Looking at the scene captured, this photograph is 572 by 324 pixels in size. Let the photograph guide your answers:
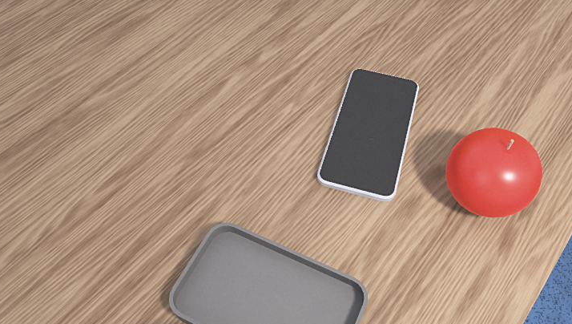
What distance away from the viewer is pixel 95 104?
1.661 feet

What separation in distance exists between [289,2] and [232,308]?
381 mm

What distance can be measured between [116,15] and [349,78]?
291mm

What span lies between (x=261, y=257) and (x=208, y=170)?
104 mm

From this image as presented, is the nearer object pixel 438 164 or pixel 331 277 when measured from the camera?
pixel 331 277

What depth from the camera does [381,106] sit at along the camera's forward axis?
0.490 metres

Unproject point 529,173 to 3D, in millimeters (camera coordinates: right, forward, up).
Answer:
(192, 376, -9)

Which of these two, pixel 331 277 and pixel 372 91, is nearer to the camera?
pixel 331 277

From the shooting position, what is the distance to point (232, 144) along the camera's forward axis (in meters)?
0.475

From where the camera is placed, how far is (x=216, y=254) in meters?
0.408

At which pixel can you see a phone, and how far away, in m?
[369,135], 0.469 m

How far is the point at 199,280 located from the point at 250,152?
0.133 metres

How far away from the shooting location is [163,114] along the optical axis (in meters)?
0.498

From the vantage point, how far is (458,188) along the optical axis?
1.307 feet

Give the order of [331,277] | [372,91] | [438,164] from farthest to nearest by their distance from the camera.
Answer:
[372,91] → [438,164] → [331,277]

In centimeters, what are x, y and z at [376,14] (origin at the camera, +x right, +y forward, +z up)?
(10.9, 58.2, 17.7)

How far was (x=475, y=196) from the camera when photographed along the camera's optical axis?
1.272 feet

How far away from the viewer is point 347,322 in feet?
1.227

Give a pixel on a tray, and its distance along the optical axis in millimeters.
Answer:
(267,296), 387 millimeters
